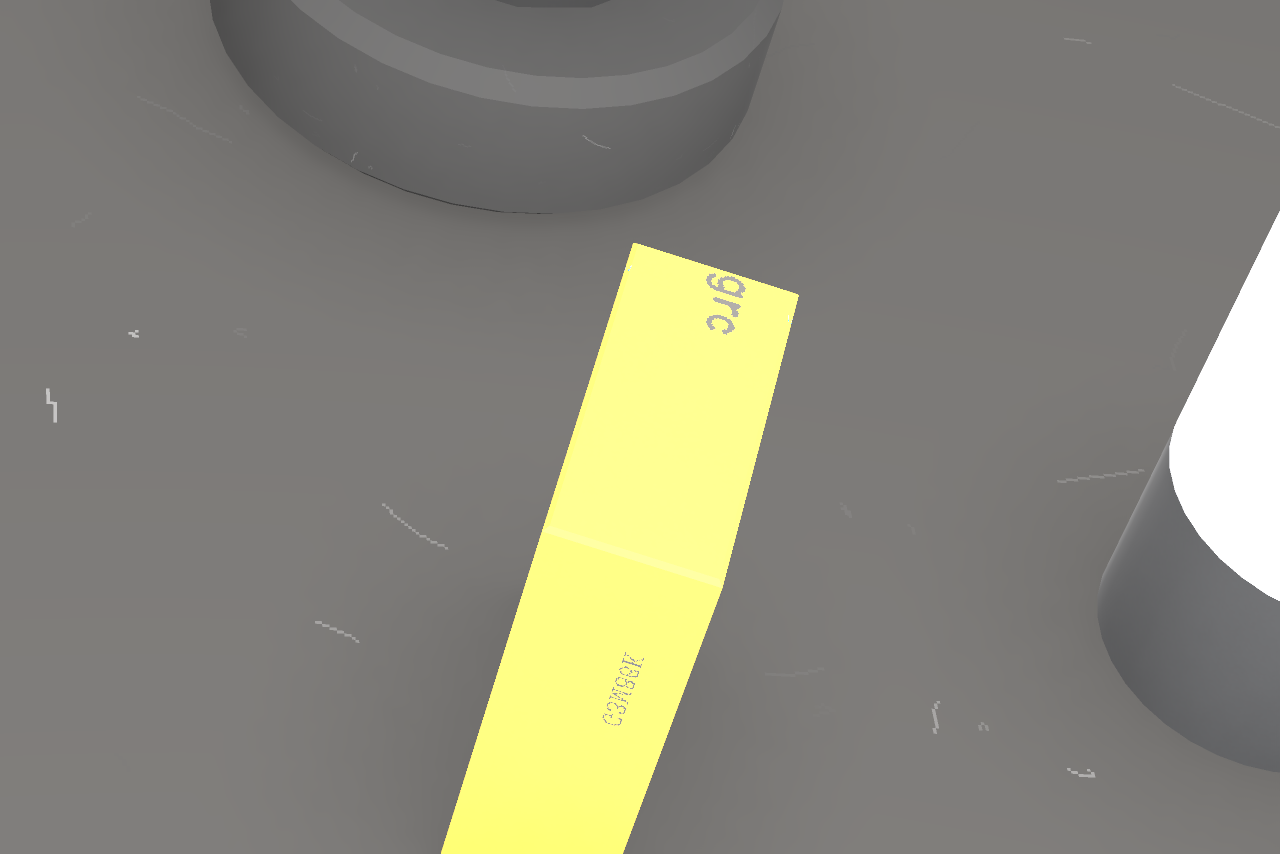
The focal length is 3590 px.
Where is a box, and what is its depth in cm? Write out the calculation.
Location: (626, 561)
Edges: (537, 548), (715, 604)
Apparent span = sqrt((715 - 537)^2 + (604 - 548)^2) = 187 px
Actual span: about 2.7 cm
Distance = focal length * actual span / apparent span = 3590 * 2.7 / 187 = 51.8 cm
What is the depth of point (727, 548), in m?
0.521
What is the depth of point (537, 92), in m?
0.659
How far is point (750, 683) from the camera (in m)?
0.617
